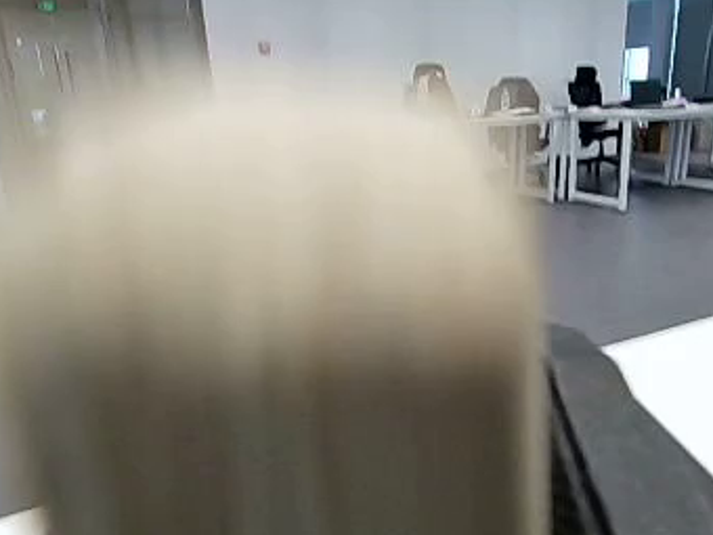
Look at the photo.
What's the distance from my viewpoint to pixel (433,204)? Close to 5.2 cm.
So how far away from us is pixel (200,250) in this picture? Looks like 5.2 cm.
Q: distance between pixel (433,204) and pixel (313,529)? 3.0 cm or so.
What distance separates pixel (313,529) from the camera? It's 5.5 cm away.
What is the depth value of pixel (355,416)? Maybe 5.3 cm.
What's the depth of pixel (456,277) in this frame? Roughly 5.2 cm from the viewpoint.
